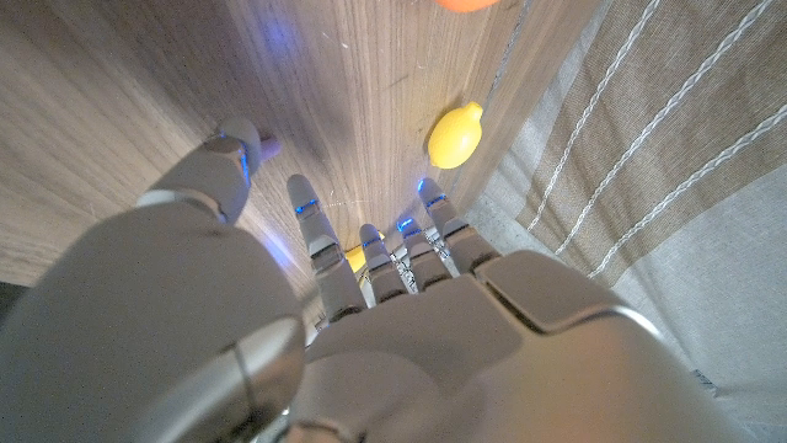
### how wide is the lemon @ (455, 139), more than 20 mm? (yes/no)
yes

